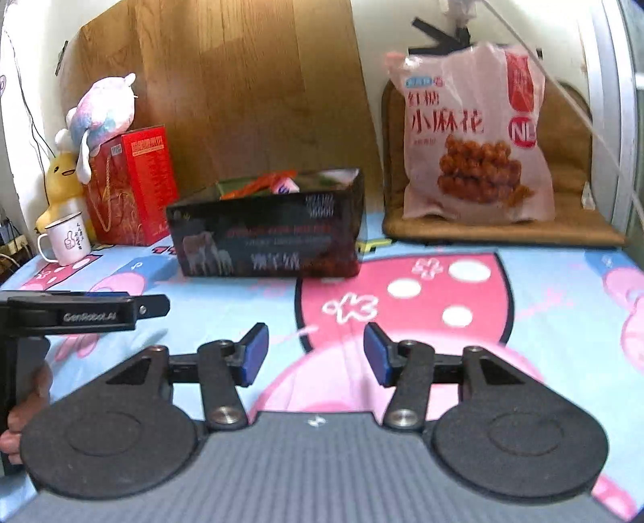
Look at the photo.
Q: How far is the brown mat near [483, 232] from the yellow plush near [60, 181]?
A: 731 mm
Q: How far is the point at [205, 74] from the point at [161, 53]?
A: 128 mm
Q: How far is the point at [510, 157] from the point at [220, 322]?
A: 356 mm
Q: How far is the point at [156, 189] from the point at [520, 185]?
A: 546 mm
Q: Depth estimate for the brown mat near [483, 232], please.
A: 296 mm
Q: Please tell me the depth of the point at [516, 56] as seen from the camera.
A: 250 mm
